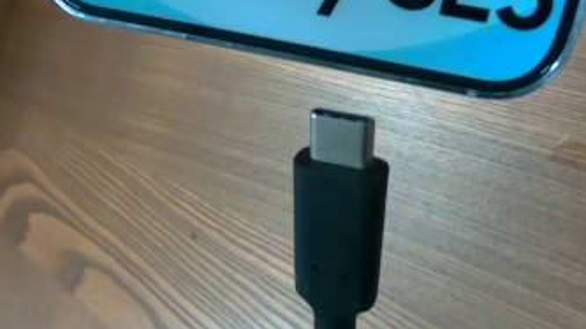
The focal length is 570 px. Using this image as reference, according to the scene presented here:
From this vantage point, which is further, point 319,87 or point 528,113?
point 319,87

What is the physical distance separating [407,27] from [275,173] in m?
0.390

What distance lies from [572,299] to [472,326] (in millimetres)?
61

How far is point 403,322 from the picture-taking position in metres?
0.365

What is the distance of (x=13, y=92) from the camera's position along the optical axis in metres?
0.736

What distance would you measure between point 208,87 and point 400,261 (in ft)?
0.803

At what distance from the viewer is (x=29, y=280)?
25.24 inches

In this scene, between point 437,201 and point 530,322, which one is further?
point 437,201

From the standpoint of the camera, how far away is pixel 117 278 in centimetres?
54.9

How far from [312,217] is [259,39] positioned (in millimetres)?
30

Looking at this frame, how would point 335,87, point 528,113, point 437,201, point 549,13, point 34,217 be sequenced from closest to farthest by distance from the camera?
point 549,13 → point 528,113 → point 437,201 → point 335,87 → point 34,217

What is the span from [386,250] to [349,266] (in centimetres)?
30.2

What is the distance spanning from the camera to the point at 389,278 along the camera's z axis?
37.6 cm

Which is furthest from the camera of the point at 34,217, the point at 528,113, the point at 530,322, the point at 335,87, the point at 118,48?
the point at 34,217

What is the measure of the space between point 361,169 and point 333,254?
14 mm

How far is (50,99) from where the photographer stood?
0.678 metres

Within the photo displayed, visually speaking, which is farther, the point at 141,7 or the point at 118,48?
the point at 118,48

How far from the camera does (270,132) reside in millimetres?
464

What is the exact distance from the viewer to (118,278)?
54.7 cm

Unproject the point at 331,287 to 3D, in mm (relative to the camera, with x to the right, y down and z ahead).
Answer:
(6, 19, 89)

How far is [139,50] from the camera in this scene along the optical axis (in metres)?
0.591

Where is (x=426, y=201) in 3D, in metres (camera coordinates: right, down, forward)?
(0.088, 0.024, 0.370)

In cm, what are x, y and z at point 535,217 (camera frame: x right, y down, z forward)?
(14.3, 3.1, 32.6)
